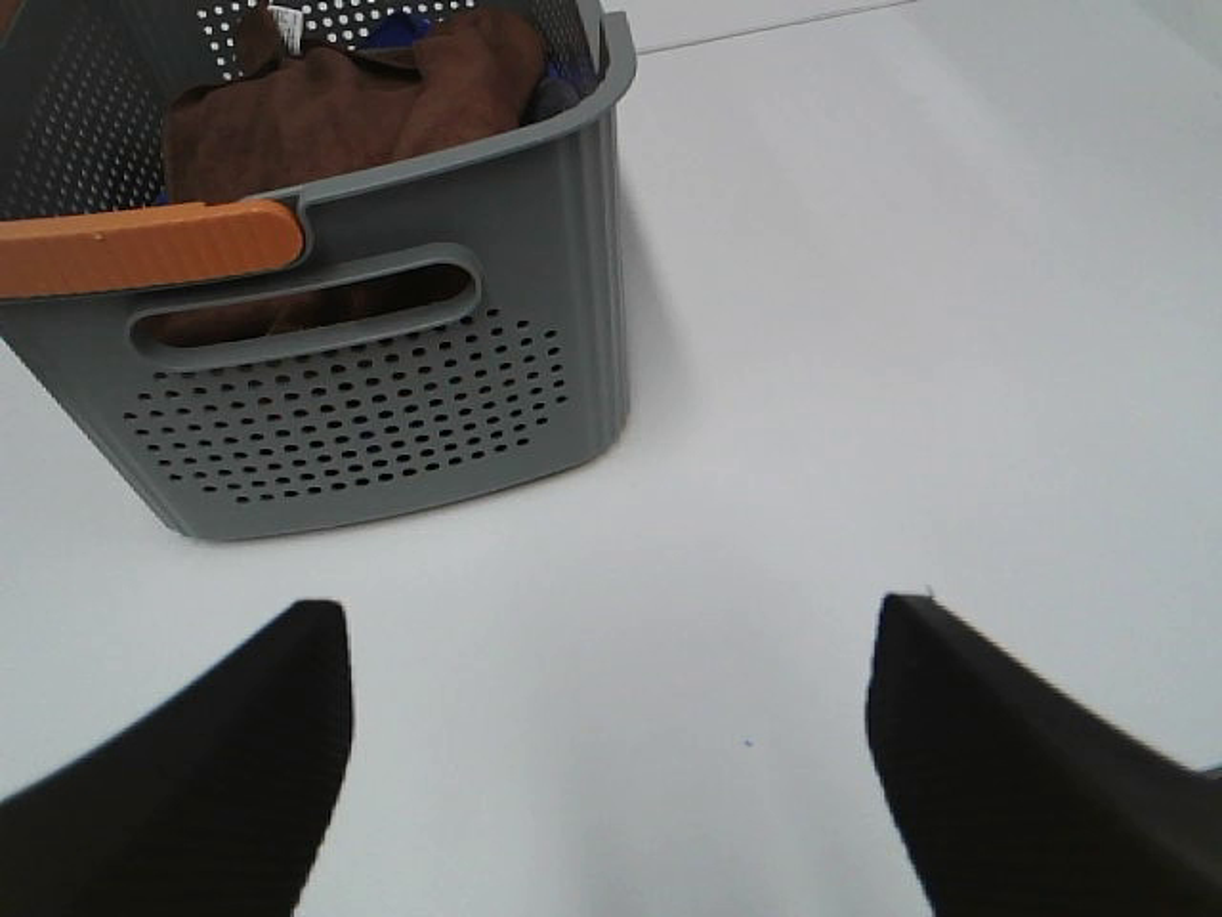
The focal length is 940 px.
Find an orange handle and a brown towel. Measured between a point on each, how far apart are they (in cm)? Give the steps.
Orange handle: at (153, 245), depth: about 29.1 cm
Brown towel: at (352, 115), depth: about 46.0 cm
Gap across the image: about 9.5 cm
Depth gap = 46.0 - 29.1 = 16.9 cm
Straight-line distance = sqrt(gap across the image^2 + depth gap^2) = sqrt(9.5^2 + 16.9^2) = 19.4 cm
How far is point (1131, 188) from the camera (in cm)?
56.5
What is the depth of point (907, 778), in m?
0.109
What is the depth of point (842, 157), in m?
0.606
